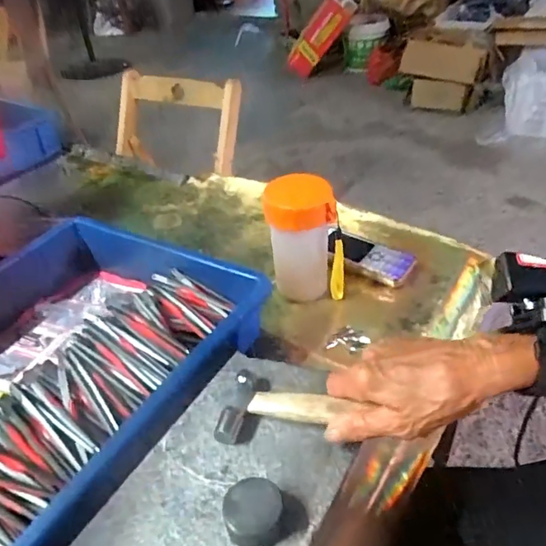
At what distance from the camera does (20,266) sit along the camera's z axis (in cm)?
56.7

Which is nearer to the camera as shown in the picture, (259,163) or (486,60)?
(259,163)

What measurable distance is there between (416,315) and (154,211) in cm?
41.7

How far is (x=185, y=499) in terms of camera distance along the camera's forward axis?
340 millimetres

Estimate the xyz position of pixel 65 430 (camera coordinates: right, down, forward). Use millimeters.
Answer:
(-160, 121, 388)

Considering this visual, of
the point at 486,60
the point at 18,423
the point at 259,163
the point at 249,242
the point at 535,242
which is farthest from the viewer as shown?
the point at 486,60

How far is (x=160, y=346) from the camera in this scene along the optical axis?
45.7 centimetres

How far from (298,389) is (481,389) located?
14.9cm

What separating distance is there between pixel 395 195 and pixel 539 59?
3.544ft

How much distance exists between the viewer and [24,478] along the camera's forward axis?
0.36m

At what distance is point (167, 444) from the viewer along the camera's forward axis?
0.38 meters

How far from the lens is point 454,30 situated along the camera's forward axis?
247.8 cm

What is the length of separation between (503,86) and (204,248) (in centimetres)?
199.2

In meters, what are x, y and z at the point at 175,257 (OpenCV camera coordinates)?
(-0.105, -0.016, 0.542)

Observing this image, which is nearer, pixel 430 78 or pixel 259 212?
pixel 259 212

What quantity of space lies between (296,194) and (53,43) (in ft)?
7.40

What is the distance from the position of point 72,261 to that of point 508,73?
2125 mm

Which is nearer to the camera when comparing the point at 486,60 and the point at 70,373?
the point at 70,373

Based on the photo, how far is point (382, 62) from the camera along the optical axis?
8.004 feet

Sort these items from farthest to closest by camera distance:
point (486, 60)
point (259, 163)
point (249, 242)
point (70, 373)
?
point (486, 60), point (259, 163), point (249, 242), point (70, 373)

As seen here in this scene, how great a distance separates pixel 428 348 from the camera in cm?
33.5

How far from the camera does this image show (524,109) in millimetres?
2027

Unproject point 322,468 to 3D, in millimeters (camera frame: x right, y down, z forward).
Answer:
(35, 138, 353)
